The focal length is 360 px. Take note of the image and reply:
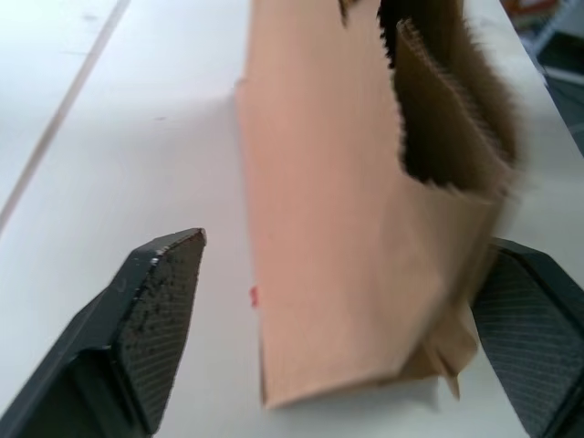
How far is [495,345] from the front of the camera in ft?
0.258

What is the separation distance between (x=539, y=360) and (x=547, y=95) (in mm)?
331

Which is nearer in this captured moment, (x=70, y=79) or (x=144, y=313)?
(x=144, y=313)

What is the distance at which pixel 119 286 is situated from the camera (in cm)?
6.6

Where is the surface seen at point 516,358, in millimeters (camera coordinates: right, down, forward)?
(46, 29, 73)

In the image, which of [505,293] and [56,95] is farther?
[56,95]

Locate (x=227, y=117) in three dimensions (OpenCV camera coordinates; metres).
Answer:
(-0.043, -0.066, 0.235)

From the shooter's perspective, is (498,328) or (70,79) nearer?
(498,328)

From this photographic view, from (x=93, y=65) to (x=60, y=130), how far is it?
60mm

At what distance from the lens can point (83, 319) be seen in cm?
6.1

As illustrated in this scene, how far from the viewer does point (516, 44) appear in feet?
1.162

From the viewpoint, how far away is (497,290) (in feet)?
0.257

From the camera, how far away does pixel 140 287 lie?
0.065m

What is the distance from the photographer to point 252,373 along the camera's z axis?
0.136 metres

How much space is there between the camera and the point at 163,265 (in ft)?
0.241

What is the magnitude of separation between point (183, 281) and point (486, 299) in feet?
0.229

